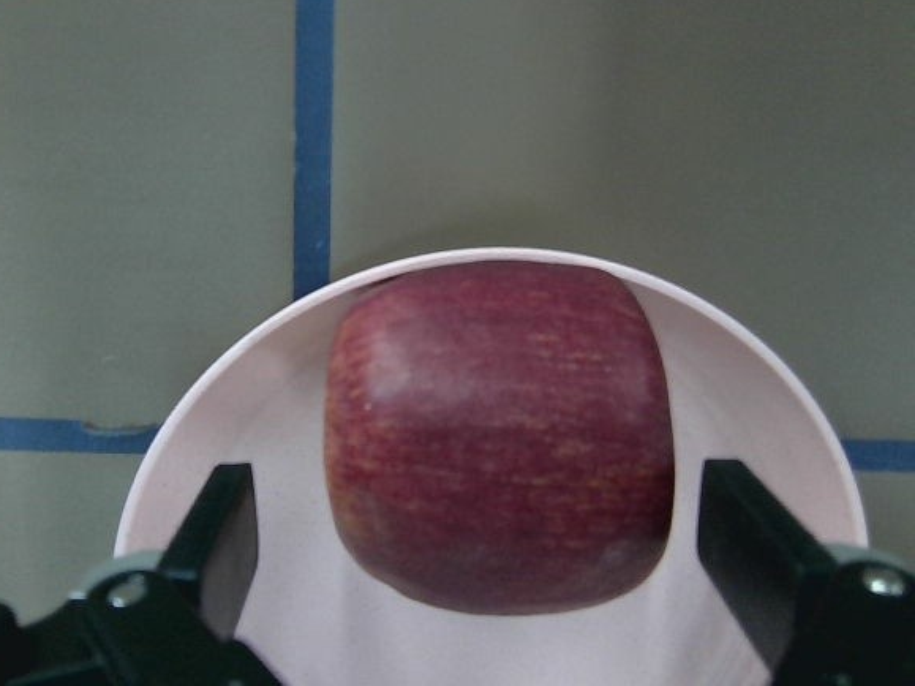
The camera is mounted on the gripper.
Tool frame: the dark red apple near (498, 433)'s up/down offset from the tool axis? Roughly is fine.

Should be 1 in up.

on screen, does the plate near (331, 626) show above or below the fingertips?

In the picture, the plate near (331, 626) is below the fingertips.

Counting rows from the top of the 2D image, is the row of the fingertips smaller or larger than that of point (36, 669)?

The row number is smaller for the fingertips.

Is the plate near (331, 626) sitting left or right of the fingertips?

For the plate near (331, 626), it's left.

